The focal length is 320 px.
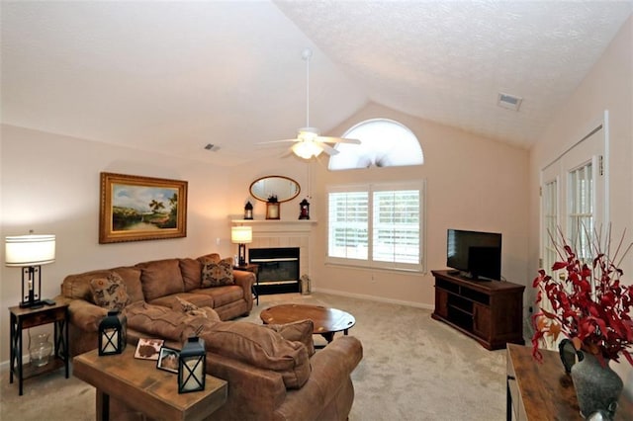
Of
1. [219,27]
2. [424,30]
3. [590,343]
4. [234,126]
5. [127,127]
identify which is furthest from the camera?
[234,126]

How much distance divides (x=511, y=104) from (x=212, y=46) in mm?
3071

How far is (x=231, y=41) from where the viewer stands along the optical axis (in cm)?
330

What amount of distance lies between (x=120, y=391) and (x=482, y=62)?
325 cm

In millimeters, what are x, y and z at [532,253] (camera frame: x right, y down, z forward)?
(2999, 597, 4379)

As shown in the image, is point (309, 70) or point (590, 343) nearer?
point (590, 343)

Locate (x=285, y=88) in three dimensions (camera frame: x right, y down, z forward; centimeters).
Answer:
(-45, -175, 451)

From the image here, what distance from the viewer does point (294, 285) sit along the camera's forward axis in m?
6.44

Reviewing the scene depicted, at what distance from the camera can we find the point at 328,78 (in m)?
4.60

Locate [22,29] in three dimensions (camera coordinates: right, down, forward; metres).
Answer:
(-2.28, -1.41, 2.44)

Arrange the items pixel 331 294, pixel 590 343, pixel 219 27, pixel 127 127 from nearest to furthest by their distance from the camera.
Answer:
pixel 590 343 < pixel 219 27 < pixel 127 127 < pixel 331 294

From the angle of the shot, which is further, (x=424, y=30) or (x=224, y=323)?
(x=424, y=30)

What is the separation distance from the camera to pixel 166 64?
3.27 metres

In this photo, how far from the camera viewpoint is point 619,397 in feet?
4.12

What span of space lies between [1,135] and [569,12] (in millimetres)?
4914

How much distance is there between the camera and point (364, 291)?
238 inches

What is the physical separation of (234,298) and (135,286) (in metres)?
1.35

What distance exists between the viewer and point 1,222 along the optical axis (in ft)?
10.8

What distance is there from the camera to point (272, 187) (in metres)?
6.52

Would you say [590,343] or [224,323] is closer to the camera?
[590,343]

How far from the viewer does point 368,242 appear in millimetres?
5977

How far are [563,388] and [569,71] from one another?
6.54ft

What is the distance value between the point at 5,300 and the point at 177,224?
2304 mm
